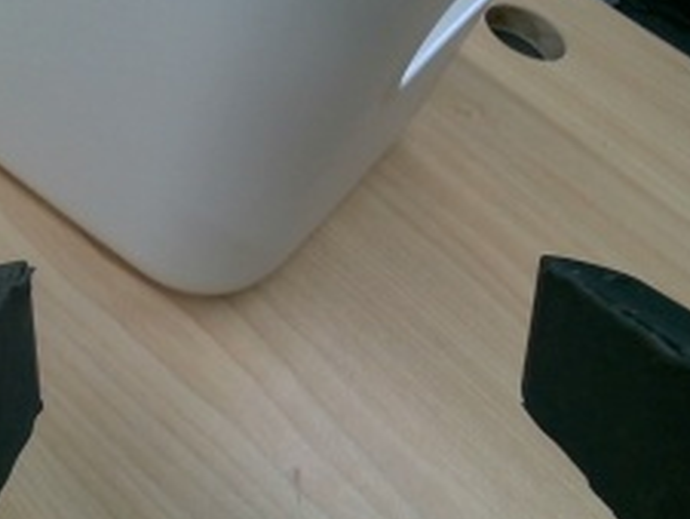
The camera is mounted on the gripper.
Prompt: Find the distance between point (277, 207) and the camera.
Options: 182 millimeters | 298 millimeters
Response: 182 millimeters

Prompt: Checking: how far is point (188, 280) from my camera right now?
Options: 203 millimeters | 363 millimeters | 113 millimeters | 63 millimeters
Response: 203 millimeters

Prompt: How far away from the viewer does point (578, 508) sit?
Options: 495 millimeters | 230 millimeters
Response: 230 millimeters

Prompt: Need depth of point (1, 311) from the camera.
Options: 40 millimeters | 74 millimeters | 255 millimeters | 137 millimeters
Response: 74 millimeters

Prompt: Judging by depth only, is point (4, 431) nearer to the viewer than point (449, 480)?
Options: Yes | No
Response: Yes

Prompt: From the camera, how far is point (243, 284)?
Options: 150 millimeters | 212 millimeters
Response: 212 millimeters

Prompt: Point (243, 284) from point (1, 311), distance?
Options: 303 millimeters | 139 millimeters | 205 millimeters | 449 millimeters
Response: 139 millimeters

